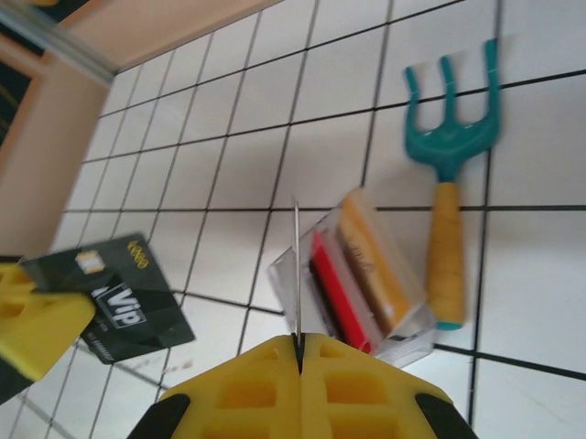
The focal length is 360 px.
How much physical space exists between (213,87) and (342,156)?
0.266 meters

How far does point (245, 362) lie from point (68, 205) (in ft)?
2.398

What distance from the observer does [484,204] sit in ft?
0.844

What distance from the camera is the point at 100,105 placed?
0.738m

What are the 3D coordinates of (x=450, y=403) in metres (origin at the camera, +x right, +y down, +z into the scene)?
(0.027, 0.030, 0.060)

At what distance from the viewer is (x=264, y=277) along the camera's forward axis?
351 millimetres

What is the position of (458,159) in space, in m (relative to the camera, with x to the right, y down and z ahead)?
(0.124, -0.048, 0.269)

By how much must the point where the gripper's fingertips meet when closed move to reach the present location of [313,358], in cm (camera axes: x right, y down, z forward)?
(0.2, -0.6, -1.6)

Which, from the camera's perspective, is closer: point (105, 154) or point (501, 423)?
point (501, 423)

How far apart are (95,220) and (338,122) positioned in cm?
44.5

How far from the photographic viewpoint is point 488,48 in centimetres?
28.5

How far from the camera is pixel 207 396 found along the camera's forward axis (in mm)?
64

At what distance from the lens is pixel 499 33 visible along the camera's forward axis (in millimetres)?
291

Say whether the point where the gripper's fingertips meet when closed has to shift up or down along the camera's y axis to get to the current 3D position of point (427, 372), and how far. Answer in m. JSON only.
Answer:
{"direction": "down", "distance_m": 0.067}

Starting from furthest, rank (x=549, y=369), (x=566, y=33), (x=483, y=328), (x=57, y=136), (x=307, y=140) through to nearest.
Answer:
(x=57, y=136)
(x=307, y=140)
(x=566, y=33)
(x=483, y=328)
(x=549, y=369)

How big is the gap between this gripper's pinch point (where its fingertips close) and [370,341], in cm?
13.1

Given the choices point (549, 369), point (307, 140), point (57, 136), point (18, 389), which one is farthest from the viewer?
point (57, 136)

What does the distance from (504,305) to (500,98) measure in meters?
0.156

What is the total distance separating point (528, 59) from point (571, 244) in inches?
5.75

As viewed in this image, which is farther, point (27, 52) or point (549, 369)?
point (27, 52)

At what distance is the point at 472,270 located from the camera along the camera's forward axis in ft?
0.816

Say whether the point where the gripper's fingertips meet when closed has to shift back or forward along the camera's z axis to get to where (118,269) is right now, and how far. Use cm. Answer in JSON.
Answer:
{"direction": "forward", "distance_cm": 7.4}

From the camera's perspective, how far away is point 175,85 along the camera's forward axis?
0.579m

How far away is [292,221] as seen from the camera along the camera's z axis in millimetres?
353

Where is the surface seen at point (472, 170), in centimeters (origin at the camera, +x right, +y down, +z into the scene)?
(13.5, -4.0, 26.9)

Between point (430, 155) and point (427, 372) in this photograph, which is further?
point (430, 155)

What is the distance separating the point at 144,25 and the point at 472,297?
68.8cm
